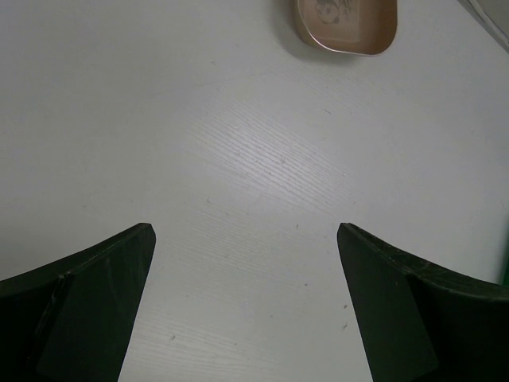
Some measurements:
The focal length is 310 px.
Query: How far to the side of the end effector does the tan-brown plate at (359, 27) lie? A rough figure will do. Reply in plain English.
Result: Maybe 14 centimetres to the right.
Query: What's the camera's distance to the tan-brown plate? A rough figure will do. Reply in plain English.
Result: The camera is 40 centimetres from the tan-brown plate.
